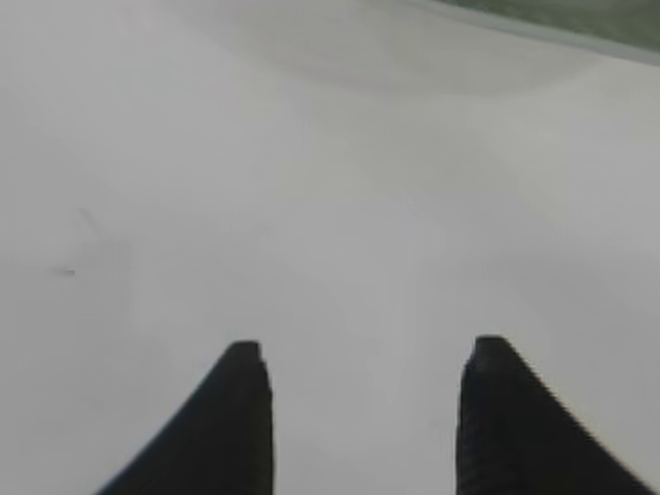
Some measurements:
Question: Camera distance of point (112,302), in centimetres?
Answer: Maybe 29.1 centimetres.

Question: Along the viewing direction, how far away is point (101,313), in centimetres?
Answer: About 29.1 centimetres.

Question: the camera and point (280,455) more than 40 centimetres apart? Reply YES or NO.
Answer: NO

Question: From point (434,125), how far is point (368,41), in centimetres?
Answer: My estimate is 3.4 centimetres.

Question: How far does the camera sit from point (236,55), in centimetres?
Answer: The camera is 27.7 centimetres from point (236,55).

